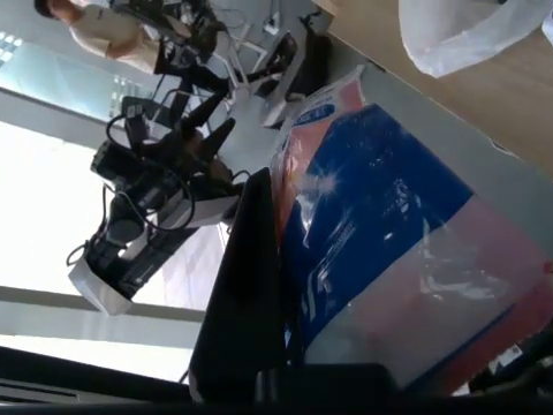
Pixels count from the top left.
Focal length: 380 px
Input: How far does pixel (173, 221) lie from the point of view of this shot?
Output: About 54.1 cm from the camera.
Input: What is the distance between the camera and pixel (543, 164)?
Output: It's roughly 45.4 cm from the lens.
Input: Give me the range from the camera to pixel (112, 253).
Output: I'd say 55.3 cm.
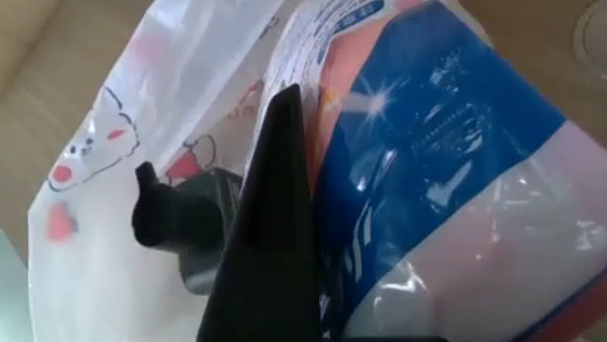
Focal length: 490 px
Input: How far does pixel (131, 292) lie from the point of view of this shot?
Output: About 34.3 cm from the camera.
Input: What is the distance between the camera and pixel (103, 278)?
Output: It's roughly 33.2 cm from the lens.
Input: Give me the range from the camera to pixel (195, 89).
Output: I'd say 26.8 cm.
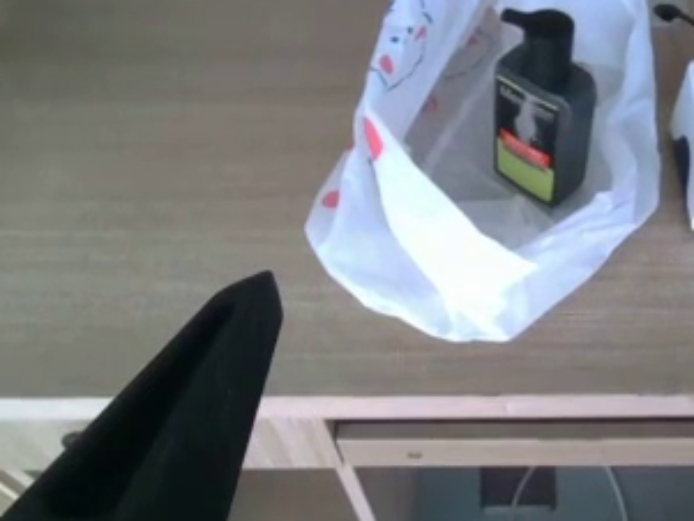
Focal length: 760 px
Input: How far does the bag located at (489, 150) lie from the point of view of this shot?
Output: About 54.3 cm from the camera.
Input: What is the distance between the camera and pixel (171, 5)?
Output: It's roughly 69.9 cm from the lens.
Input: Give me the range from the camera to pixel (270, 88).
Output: I'd say 61.8 cm.
